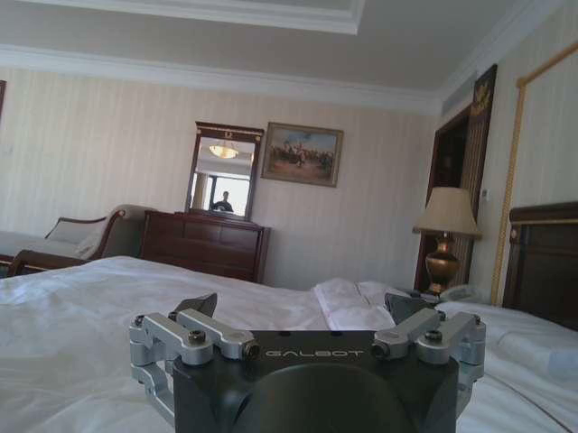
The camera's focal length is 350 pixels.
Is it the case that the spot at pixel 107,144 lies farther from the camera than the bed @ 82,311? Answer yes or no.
Yes.

